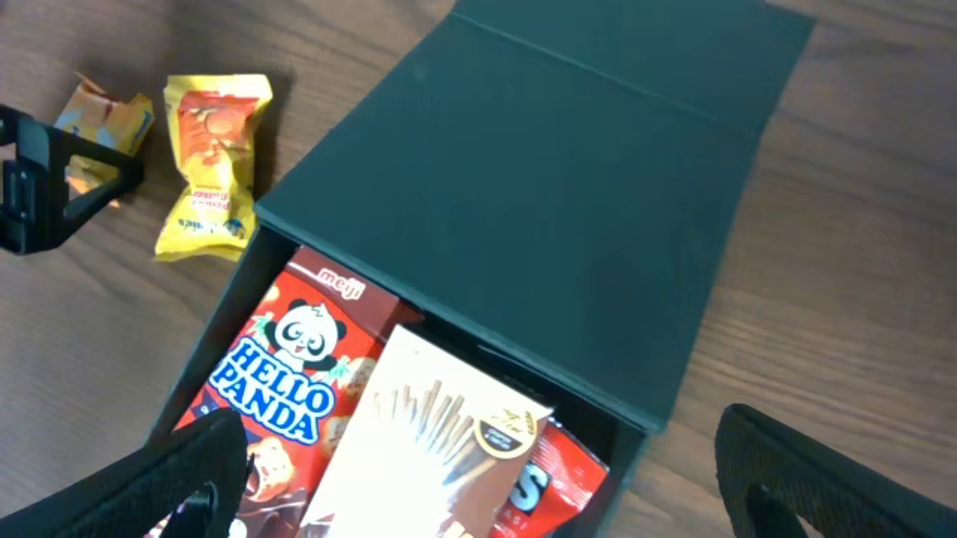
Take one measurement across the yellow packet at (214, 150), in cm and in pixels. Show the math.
Real span ≈ 11.1 cm
Edges: (209, 253), (219, 77)
Span in the image = √((219 - 209)² + (253 - 77)²) = 176 px
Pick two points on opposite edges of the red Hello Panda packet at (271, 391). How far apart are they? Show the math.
Real span ≈ 6.5 cm
Edges: (220, 362), (341, 432)
Span in the image = √((341 - 220)² + (432 - 362)²) = 140 px
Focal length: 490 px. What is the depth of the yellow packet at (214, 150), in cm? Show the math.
Distance from the camera = focal length × real span / span in the image = 490 × 11.1 / 176 = 30.9 cm
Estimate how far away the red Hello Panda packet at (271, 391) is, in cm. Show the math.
Distance from the camera = focal length × real span / span in the image = 490 × 6.5 / 140 = 22.8 cm
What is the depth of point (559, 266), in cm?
21.9
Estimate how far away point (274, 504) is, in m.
0.208
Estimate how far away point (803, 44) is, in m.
0.272
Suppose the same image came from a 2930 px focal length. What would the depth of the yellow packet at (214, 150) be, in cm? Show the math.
Distance from the camera = focal length × real span / span in the image = 2930 × 11.1 / 176 = 184.8 cm
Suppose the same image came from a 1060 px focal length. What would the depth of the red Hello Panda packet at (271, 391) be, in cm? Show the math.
Distance from the camera = focal length × real span / span in the image = 1060 × 6.5 / 140 = 49.2 cm
